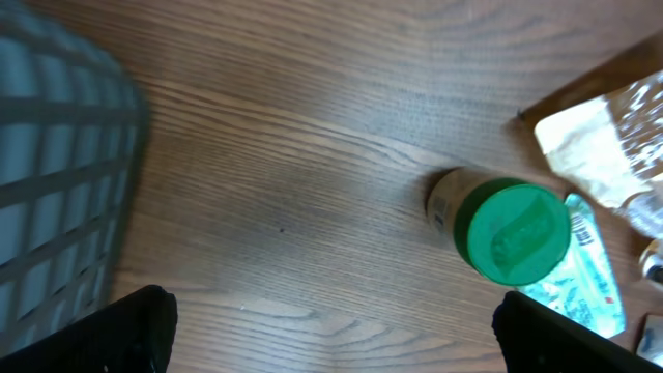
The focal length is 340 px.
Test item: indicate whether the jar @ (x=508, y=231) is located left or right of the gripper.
right
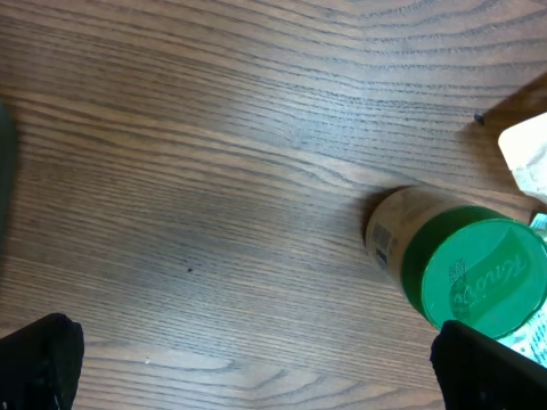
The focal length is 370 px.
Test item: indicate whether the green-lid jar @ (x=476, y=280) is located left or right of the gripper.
right
